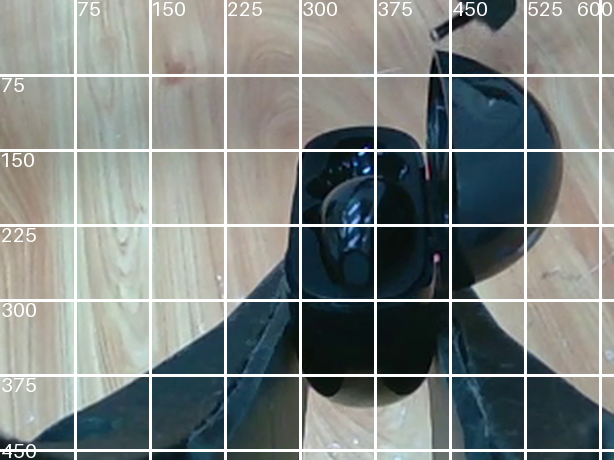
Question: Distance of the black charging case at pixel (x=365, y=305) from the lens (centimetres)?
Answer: Somewhere near 10.2 cm.

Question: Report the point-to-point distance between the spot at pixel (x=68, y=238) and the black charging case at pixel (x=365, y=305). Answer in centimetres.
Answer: ~28.5 cm

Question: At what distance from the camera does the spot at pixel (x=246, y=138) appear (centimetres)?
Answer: Approximately 37.5 cm.

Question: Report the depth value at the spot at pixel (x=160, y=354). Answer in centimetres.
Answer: That's 32.3 cm.

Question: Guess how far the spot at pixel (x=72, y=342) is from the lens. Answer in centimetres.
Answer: Roughly 33.5 cm.

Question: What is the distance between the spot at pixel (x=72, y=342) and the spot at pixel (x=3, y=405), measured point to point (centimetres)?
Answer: Estimated: 3.3 cm.

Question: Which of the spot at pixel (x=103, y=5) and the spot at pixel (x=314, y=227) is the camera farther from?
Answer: That's the spot at pixel (x=103, y=5).

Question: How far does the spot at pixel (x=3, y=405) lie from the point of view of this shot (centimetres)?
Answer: 32.6 cm from the camera.

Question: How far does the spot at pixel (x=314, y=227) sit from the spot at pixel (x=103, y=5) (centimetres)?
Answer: About 37.6 cm, straight-line.

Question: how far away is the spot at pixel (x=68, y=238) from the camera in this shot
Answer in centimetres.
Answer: It's roughly 36.5 cm from the lens.

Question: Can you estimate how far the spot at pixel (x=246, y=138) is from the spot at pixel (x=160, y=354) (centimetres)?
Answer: Approximately 10.9 cm.

